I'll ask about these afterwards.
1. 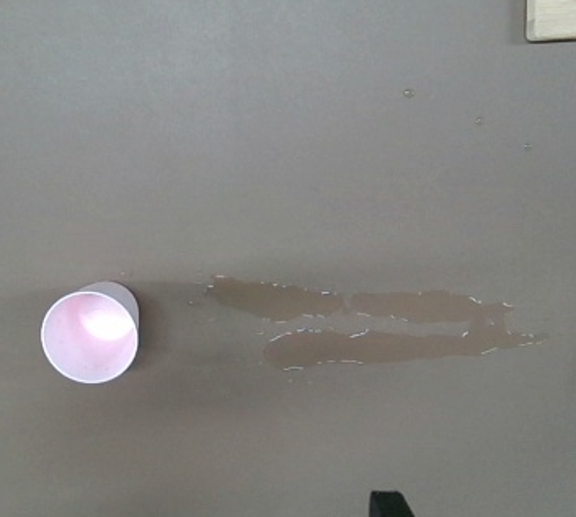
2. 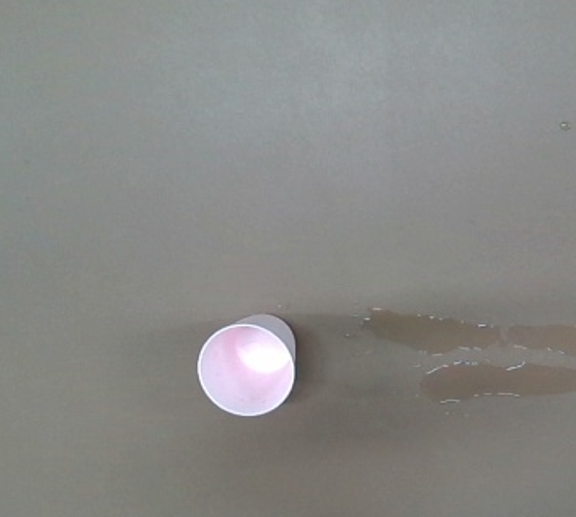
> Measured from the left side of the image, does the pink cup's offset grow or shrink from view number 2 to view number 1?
shrink
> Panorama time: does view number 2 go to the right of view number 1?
no
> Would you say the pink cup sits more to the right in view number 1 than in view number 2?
no
